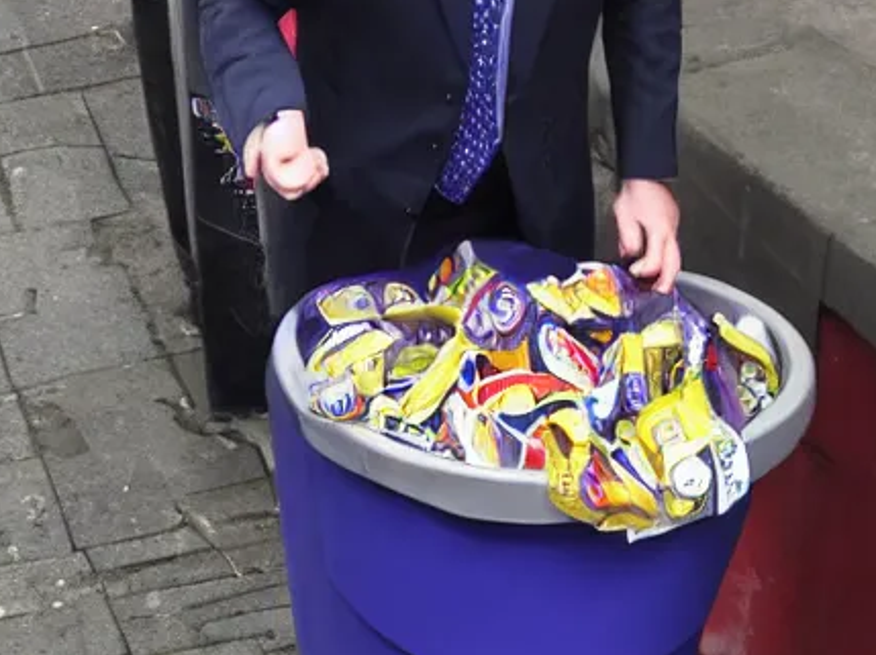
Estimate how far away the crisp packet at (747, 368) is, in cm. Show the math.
Endpoints: (716, 311), (752, 421)
True size ≈ 12.9 cm
Apparent size = √((752 − 716)² + (421 − 311)²) = 116 px
Focal length ≈ 1810 px
Depth = focal length × true size ÷ apparent size = 1810 × 12.9 ÷ 116 = 201.3 cm
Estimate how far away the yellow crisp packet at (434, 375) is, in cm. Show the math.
Endpoints: (465, 344), (406, 421)
True size ≈ 10.2 cm
Apparent size = √((465 − 406)² + (421 − 344)²) = 97 px
Depth = focal length × true size ÷ apparent size = 1810 × 10.2 ÷ 97 = 190.3 cm
